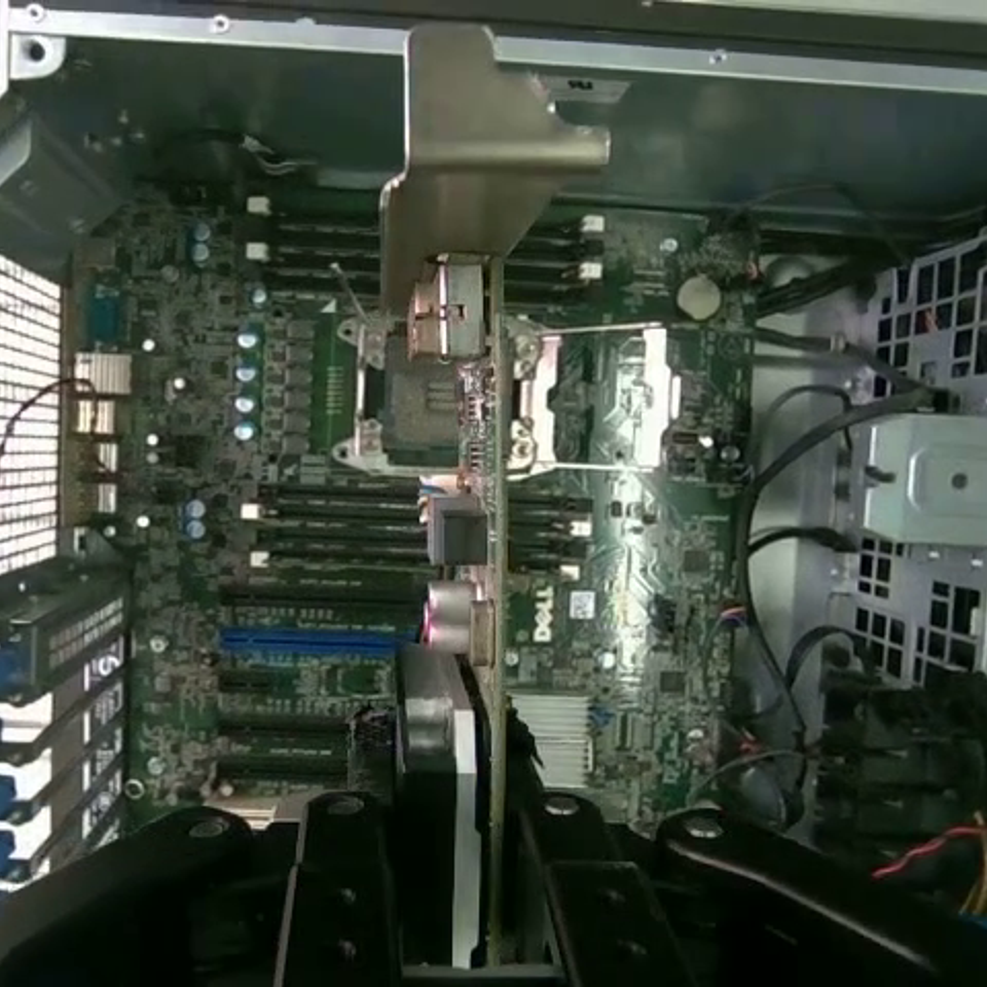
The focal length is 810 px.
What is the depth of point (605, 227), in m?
0.368
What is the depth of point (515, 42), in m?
0.220
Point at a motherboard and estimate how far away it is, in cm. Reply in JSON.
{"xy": [290, 441], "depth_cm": 36.8}
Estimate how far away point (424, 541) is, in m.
0.374
